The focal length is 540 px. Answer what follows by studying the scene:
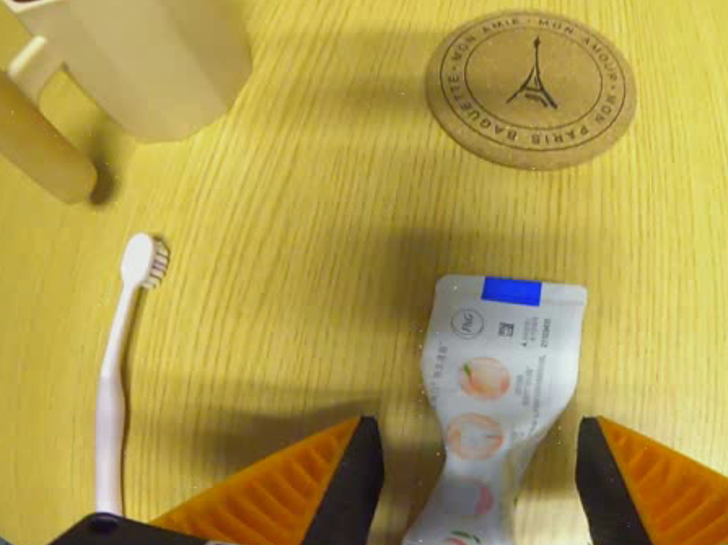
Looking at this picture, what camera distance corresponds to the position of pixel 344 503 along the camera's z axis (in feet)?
0.374

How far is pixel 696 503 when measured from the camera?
9.0cm

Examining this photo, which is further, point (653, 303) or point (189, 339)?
point (189, 339)

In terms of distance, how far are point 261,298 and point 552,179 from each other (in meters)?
0.132

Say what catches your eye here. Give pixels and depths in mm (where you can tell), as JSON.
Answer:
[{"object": "pink-white toothbrush", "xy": [109, 420], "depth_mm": 197}, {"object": "beige cup", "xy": [135, 18], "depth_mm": 166}, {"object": "white toothpaste tube", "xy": [486, 417]}, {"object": "round cork coaster", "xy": [531, 88], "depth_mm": 218}]

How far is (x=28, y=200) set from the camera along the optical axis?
0.257 meters

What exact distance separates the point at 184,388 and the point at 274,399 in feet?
0.133

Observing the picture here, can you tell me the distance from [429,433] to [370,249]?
8.4 cm

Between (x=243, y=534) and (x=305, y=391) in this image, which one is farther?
(x=305, y=391)

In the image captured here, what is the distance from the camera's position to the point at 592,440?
0.134m

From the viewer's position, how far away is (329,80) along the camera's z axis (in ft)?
0.788

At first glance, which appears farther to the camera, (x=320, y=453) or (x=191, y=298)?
(x=191, y=298)

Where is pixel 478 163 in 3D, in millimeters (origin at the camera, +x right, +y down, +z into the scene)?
(48, -52, 212)

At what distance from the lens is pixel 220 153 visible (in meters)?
0.238

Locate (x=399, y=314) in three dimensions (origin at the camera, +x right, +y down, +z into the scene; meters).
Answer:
(0.013, 0.018, 0.197)

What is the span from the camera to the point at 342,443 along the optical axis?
14.2 cm

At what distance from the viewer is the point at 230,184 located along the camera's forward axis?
0.757ft

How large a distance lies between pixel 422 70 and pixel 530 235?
0.108 m
